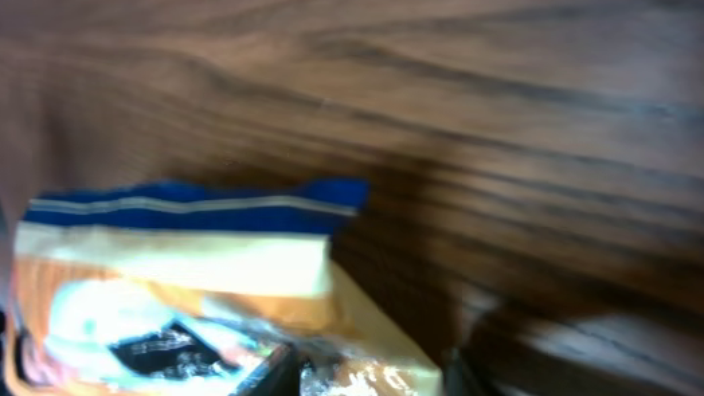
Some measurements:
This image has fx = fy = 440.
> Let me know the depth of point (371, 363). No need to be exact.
~9 centimetres
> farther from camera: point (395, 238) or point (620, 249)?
point (395, 238)
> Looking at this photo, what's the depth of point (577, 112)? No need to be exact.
~7 centimetres
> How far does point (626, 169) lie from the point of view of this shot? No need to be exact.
~7 centimetres
